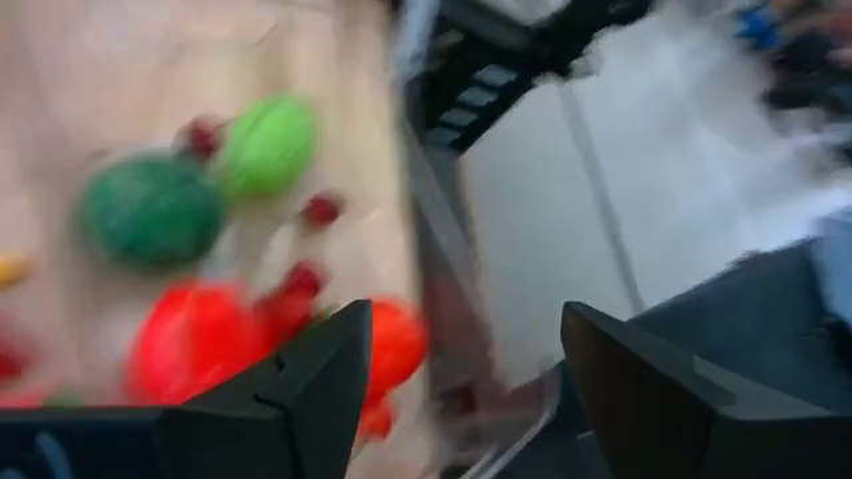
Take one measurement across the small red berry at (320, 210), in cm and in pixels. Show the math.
Actual size: about 2.8 cm
Edges: (308, 223), (338, 194)
Apparent size = sqrt((338 - 308)^2 + (223 - 194)^2) = 42 px
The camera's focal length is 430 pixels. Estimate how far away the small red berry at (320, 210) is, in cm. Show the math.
Depth = focal length * actual size / apparent size = 430 * 2.8 / 42 = 28.7 cm
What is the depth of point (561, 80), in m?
0.595
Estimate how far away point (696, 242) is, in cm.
260.1
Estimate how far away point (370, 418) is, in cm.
24.1
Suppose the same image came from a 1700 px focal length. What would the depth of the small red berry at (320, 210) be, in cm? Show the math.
Depth = focal length * actual size / apparent size = 1700 * 2.8 / 42 = 113.3 cm
